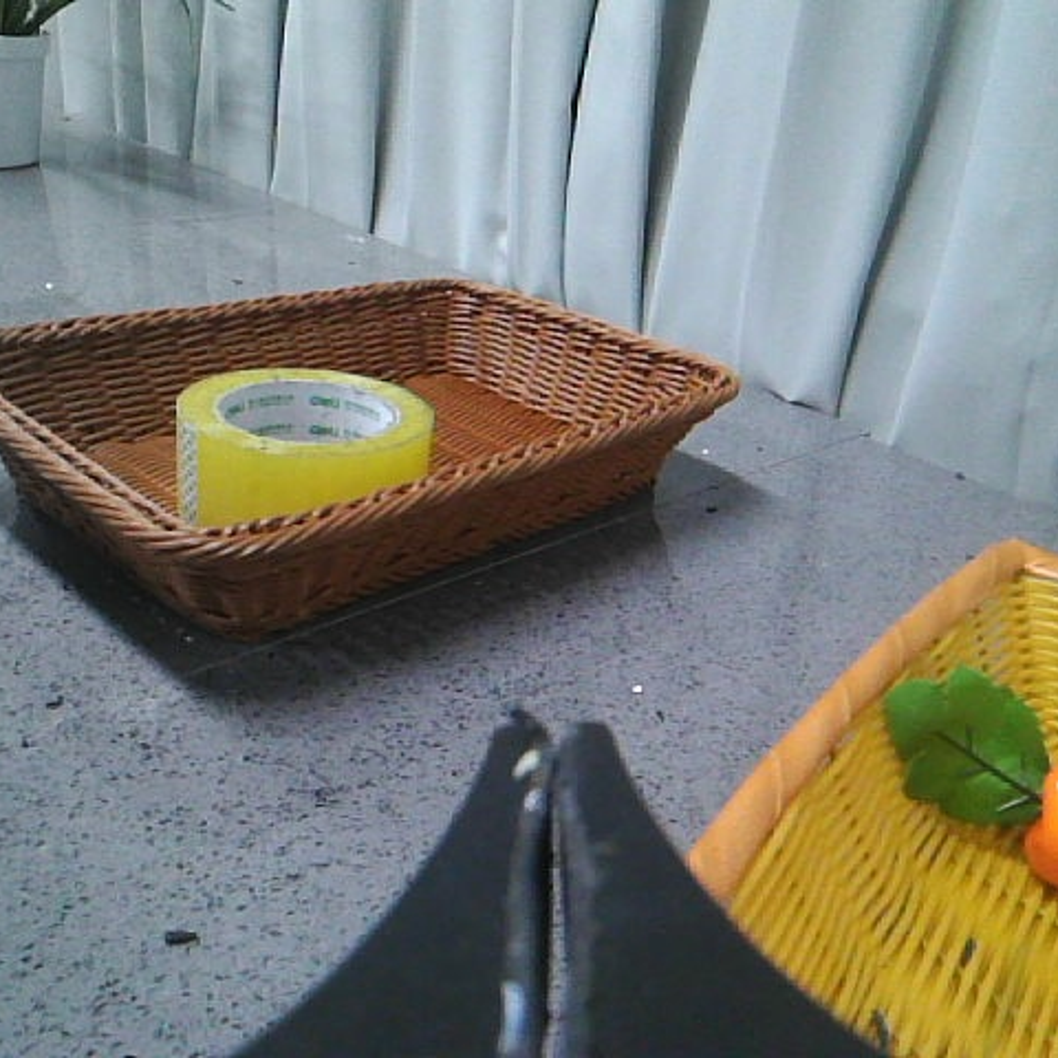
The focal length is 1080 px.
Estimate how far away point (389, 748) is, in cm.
37.4
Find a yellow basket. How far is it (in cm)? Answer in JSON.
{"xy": [902, 913], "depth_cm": 31.6}
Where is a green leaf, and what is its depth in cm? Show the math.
Pixel: (966, 737)
Opposite edges: (950, 674), (989, 823)
Apparent size = √((989 - 950)² + (823 - 674)²) = 154 px
Physical size ≈ 5.1 cm
Distance = focal length · physical size / apparent size = 1080 · 5.1 / 154 = 35.8 cm
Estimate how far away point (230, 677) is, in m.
0.399
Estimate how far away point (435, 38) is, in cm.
94.2
